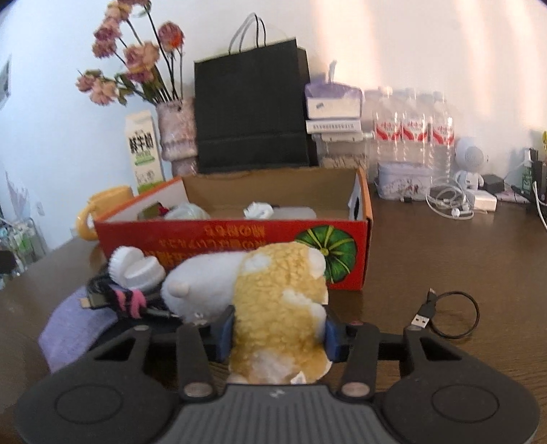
Need to know the nearer one: pixel (x=181, y=184) or pixel (x=70, y=205).
Pixel (x=181, y=184).

Need to know the nearer one: the purple cloth seen at (x=74, y=326) or the ribbed white cap seen at (x=136, y=269).
The purple cloth.

Need to know the nearer one: pixel (x=229, y=89) or the red cardboard box seen at (x=223, y=240).
The red cardboard box seen at (x=223, y=240).

Need to know the nearer one: pixel (x=296, y=63) or pixel (x=374, y=261).
Pixel (x=374, y=261).

